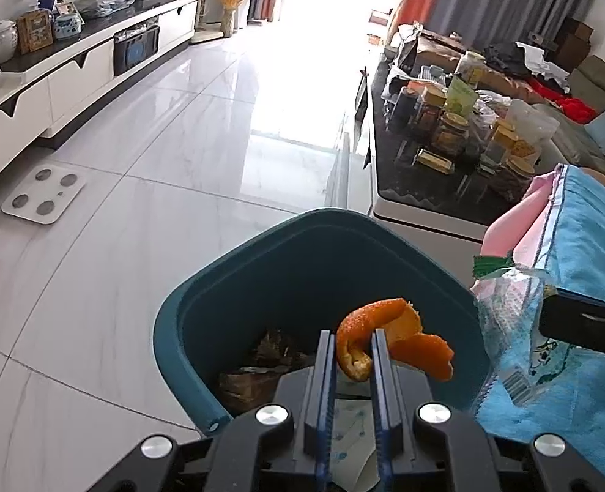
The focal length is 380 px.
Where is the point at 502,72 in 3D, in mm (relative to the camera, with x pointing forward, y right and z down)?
(2086, 1313, -1186)

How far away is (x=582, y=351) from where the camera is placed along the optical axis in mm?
132

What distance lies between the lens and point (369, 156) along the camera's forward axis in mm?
1042

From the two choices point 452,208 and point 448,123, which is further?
point 448,123

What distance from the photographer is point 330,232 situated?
0.963 feet

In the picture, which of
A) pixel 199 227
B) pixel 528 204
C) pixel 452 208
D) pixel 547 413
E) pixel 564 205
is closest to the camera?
pixel 547 413

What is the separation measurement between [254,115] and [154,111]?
50.3 centimetres

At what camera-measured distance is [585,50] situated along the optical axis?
2289 millimetres

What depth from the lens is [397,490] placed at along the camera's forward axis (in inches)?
2.46

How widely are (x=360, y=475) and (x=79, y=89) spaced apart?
1.706 metres

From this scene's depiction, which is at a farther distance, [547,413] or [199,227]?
[199,227]

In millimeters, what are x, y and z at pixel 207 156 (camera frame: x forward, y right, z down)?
(1469, -392, -359)

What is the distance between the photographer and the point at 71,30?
1193mm

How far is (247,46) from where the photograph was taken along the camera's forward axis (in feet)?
8.403

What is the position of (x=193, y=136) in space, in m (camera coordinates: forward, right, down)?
(1.554, -0.486, -0.474)

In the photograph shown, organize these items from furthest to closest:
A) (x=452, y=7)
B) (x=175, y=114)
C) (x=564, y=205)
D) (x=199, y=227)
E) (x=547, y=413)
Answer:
(x=452, y=7), (x=175, y=114), (x=199, y=227), (x=564, y=205), (x=547, y=413)

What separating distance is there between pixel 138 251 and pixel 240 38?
2.337 meters

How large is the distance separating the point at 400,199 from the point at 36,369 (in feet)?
3.200

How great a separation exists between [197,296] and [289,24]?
3823 millimetres

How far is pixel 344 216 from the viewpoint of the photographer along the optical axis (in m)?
0.293

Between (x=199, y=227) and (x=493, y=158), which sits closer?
(x=493, y=158)

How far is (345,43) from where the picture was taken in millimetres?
3172

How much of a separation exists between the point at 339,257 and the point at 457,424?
237 mm
